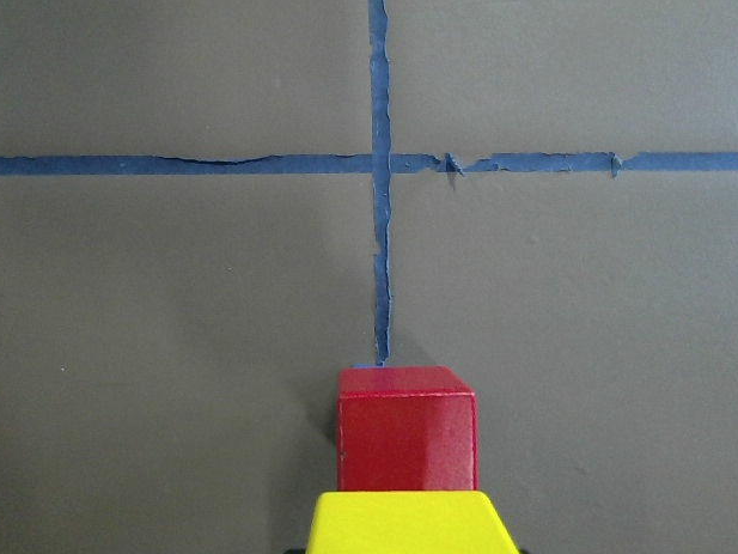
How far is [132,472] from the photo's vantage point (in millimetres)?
289

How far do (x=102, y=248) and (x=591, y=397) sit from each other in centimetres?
26.9

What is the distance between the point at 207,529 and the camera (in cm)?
29.0

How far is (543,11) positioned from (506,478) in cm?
24.8

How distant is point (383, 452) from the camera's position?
8.59 inches

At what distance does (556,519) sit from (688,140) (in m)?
0.215

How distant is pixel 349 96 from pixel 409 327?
0.125m

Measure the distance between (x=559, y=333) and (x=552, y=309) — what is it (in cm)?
1.3

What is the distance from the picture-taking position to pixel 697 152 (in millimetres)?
299

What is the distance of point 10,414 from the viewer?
0.286 metres

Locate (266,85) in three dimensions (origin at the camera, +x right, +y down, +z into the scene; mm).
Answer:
(-53, -100, 290)

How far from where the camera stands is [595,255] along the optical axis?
0.974 ft

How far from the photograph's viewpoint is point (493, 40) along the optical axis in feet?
0.965

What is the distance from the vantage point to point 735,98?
29.9 cm

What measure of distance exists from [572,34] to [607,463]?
23.0cm

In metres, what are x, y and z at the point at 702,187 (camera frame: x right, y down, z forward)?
(0.179, -0.048, 0.299)

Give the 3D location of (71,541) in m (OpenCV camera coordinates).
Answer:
(-0.155, 0.138, 0.287)

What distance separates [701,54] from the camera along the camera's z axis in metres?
0.298
